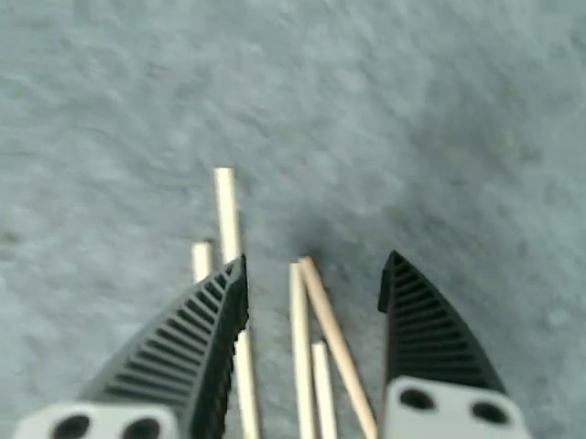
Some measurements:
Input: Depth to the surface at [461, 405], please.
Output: 7.3 centimetres
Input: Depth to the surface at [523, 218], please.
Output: 17.7 centimetres
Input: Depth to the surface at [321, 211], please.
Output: 17.2 centimetres
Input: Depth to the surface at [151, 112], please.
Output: 16.6 centimetres
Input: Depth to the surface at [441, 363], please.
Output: 8.6 centimetres
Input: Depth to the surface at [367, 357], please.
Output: 17.6 centimetres
